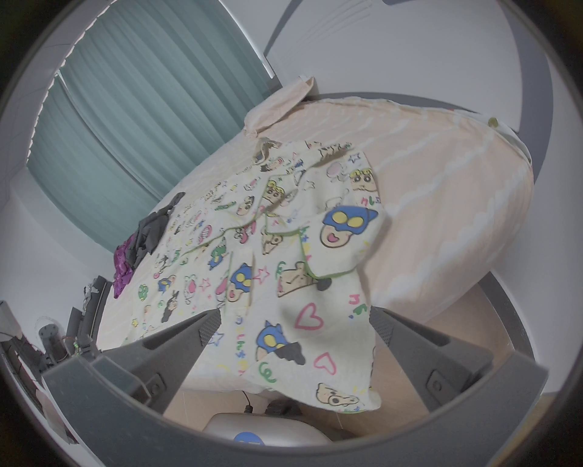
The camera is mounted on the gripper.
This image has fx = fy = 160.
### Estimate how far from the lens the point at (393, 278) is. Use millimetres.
Roughly 116 millimetres.

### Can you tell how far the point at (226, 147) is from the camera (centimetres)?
Roughly 92.9 centimetres.

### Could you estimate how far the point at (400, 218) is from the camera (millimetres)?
Roughly 144 millimetres.

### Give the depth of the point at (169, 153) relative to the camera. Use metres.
Roughly 1.240 metres.

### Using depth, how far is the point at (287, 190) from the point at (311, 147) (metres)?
Roughly 0.114 metres.

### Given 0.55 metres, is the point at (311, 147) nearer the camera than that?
Yep.

